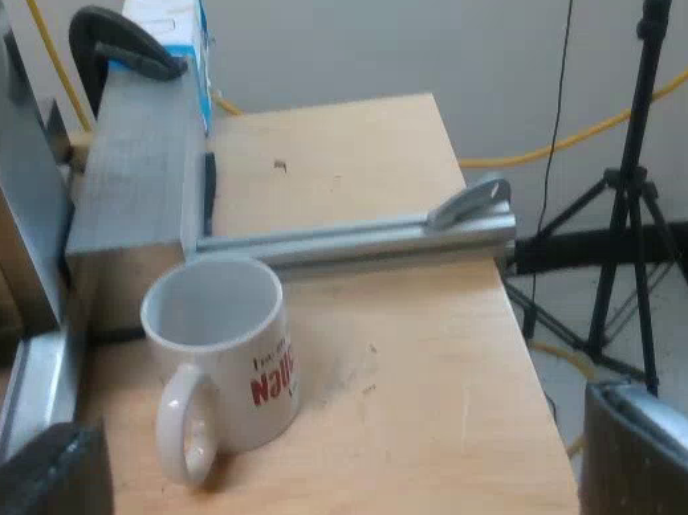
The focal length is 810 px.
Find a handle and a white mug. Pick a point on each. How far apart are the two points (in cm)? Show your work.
Handle: pixel (175, 434), depth ~ 41.8 cm
White mug: pixel (214, 314), depth ~ 50.0 cm
Difference across the image ~ 5.9 cm
Depth difference = 50.0 - 41.8 = 8.2 cm
Distance = sqrt(difference across the image**2 + depth difference**2) = sqrt(5.9**2 + 8.2**2) = 10.1 cm
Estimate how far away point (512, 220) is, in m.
0.595
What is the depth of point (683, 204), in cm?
161.4
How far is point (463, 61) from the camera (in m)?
1.352
